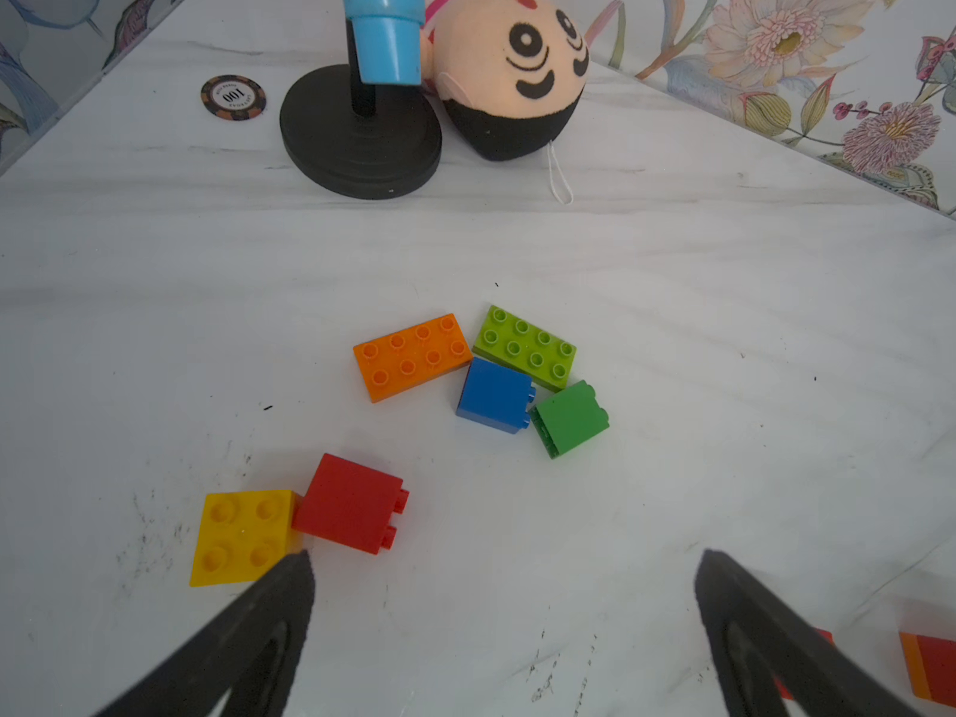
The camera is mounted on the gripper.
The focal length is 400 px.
(1) Rotate the picture so its left edge becomes the top. Is the orange studded plastic brick seen at [422, 352] now above or below the yellow brick seen at [247, 536]?
Solution: below
(2) If you're looking at the yellow brick seen at [247, 536] in the image and want to look at the green brick seen at [514, 345] next, which way do you shift your gaze, left or right?
Solution: right
(3) In 'the yellow brick seen at [247, 536] is ___ the camera than the green brick seen at [514, 345]', which phrase, closer to or farther from, would make the sentence right?
Solution: closer to
